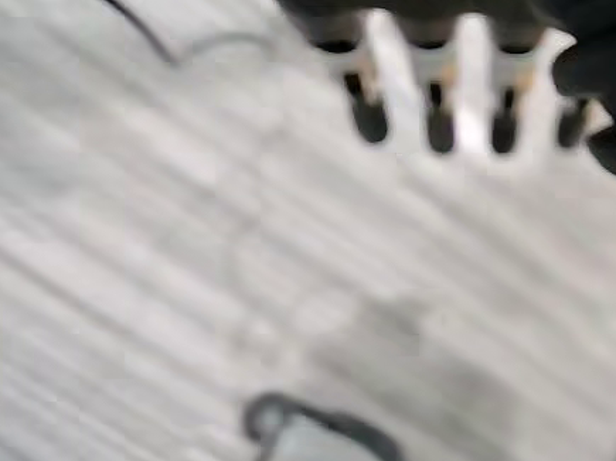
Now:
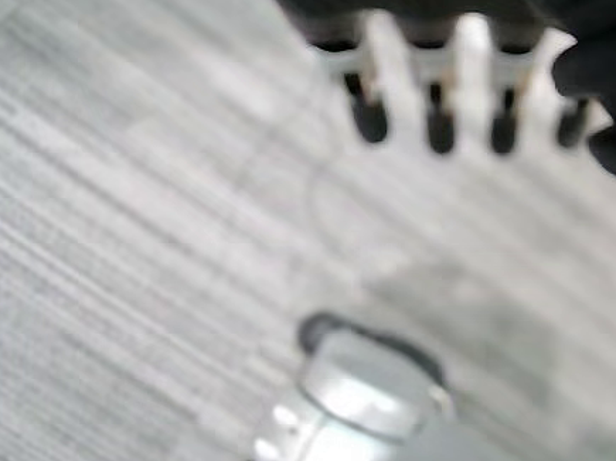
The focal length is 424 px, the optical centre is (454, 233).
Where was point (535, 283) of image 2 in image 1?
[497, 347]
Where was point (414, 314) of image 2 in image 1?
[370, 388]
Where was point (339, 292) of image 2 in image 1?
[288, 368]
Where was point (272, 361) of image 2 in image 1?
[212, 452]
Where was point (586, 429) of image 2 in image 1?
out of view
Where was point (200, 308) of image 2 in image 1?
[133, 395]
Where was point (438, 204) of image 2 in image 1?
[395, 269]
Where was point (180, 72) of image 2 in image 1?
[121, 141]
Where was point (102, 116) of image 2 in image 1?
[33, 189]
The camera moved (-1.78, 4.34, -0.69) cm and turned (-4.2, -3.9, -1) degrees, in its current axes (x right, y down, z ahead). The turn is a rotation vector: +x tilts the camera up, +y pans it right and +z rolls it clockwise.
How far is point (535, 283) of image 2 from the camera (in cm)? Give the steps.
Same point in image 1: (497, 347)
Lens distortion: small
Without the rotation = (497, 347) rotated by (4.2, 3.9, 1) degrees = (524, 316)
Disparity in y = 316 − 283 = 33 px
Pixels from centre = 316 − 233 = 83 px
Depth = (focal length × move down − pixels from centre × move ahead) ÷ disparity = (424 × 4.34 − 83 × (-0.69)) ÷ 33 = (1840.16 − (-57.27)) ÷ 33 = 1897.43 ÷ 33 = 57.5 cm
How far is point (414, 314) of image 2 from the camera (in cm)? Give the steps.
Same point in image 1: (370, 388)
Lens distortion: small
Without the rotation = (370, 388) rotated by (4.2, 3.9, 1) degrees = (399, 351)
Disparity in y = 351 − 314 = 37 px
Pixels from centre = 351 − 233 = 118 px
Depth = (focal length × move down − pixels from centre × move ahead) ÷ disparity = (424 × 4.34 − 118 × (-0.69)) ÷ 37 = (1840.16 − (-81.42)) ÷ 37 = 1921.58 ÷ 37 = 51.9 cm
